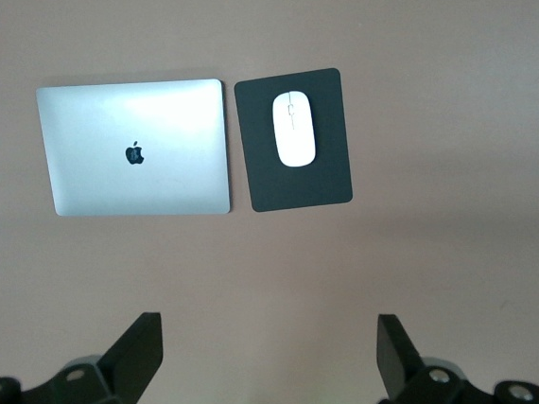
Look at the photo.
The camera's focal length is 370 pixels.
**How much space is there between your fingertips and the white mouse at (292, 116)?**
Around 43.0 centimetres

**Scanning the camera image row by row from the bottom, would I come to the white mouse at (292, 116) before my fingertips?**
No

